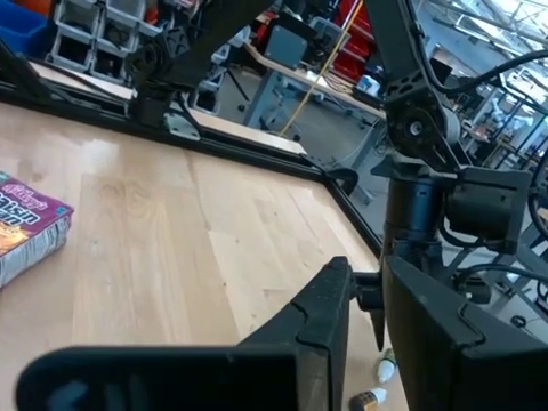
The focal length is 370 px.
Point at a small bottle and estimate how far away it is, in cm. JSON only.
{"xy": [386, 360], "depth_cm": 42.3}
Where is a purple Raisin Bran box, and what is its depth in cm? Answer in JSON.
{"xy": [15, 222], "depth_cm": 29.3}
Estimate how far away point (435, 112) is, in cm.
34.1
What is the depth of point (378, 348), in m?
0.428
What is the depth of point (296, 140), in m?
3.510
